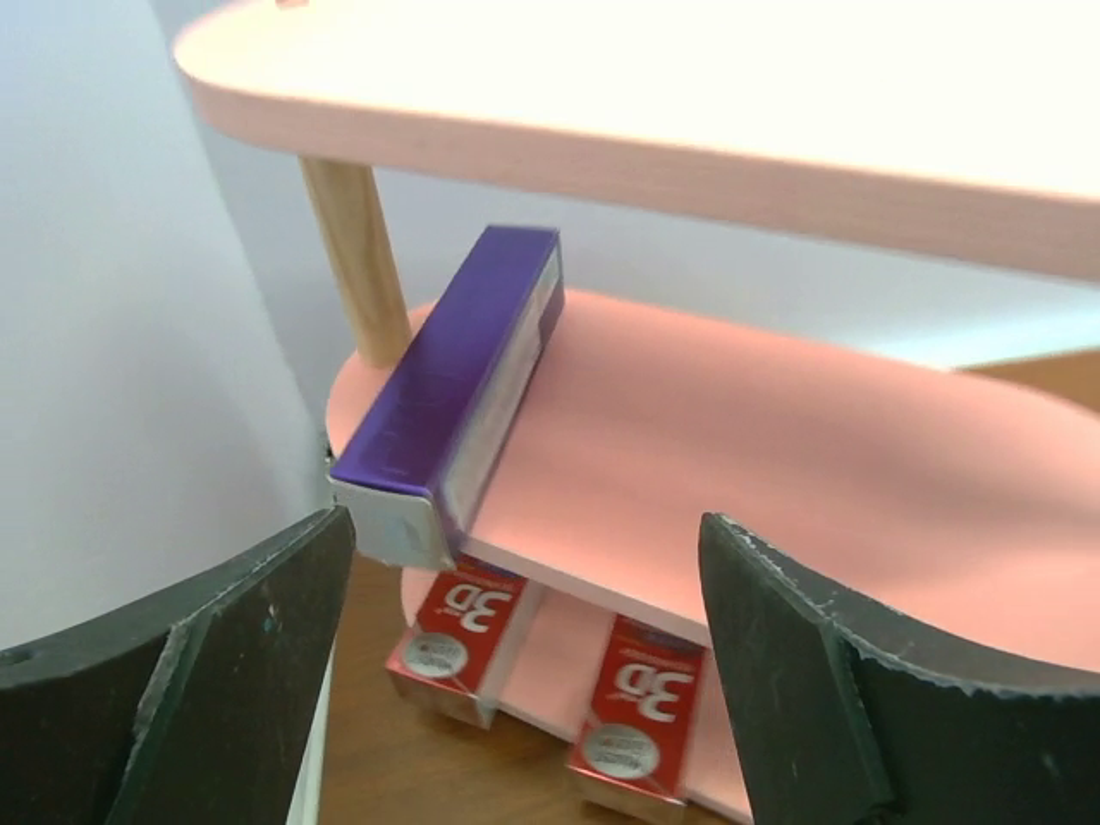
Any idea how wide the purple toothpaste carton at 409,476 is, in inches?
2.3

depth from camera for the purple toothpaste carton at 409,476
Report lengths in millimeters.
233

